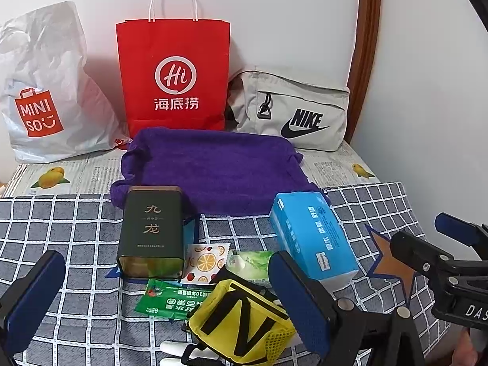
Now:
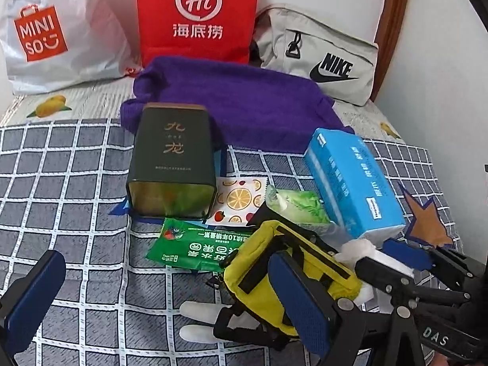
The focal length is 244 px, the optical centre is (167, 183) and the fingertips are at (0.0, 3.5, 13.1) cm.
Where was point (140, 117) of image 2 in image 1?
[126, 199]
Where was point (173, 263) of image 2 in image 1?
[154, 314]
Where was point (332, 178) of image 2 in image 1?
[289, 237]
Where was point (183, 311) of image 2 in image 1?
[162, 348]
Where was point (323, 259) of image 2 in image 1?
[267, 306]
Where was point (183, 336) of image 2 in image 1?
out of view
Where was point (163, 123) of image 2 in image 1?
[144, 206]
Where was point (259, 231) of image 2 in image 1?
[215, 289]
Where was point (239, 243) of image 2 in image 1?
[204, 298]
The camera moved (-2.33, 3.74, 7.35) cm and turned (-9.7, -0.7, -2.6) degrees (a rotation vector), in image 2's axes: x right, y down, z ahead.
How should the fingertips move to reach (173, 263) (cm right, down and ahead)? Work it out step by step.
Same point in image 1: (154, 314)
Lens distortion: too large to triangulate
Depth by eye ≈ 20.9 cm
Right of the camera ≈ 0.5 cm
Down from the camera ≈ 7.2 cm
Offset = (right, down, depth) - fingertips = (0.5, 7.2, 20.9) - (0.0, 3.5, 13.1) = (0.5, 3.7, 7.8) cm
Would the fingertips close on that exact spot? no
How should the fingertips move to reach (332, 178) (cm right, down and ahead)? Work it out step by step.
Same point in image 1: (289, 237)
Lens distortion: too large to triangulate
Depth by eye ≈ 24.2 cm
Right of the camera ≈ 19.6 cm
Down from the camera ≈ -0.5 cm
Offset = (right, down, depth) - fingertips = (19.6, -0.5, 24.2) - (0.0, 3.5, 13.1) = (19.6, -4.0, 11.1) cm
Would the fingertips close on that exact spot? no
